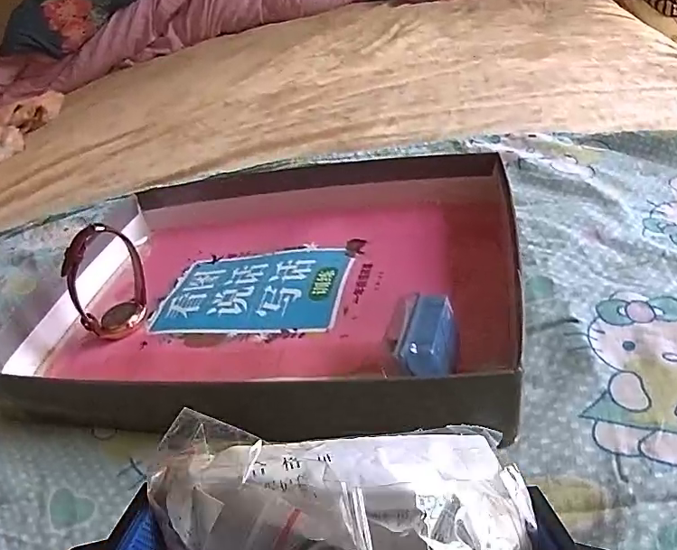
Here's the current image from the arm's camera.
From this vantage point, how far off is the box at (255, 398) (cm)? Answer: 22 centimetres
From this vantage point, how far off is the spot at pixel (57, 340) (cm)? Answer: 34 centimetres
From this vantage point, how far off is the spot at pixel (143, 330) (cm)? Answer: 33 centimetres
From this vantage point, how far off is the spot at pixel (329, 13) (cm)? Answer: 134 centimetres
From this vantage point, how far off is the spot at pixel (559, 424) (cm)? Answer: 21 centimetres
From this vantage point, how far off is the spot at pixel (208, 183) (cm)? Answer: 43 centimetres
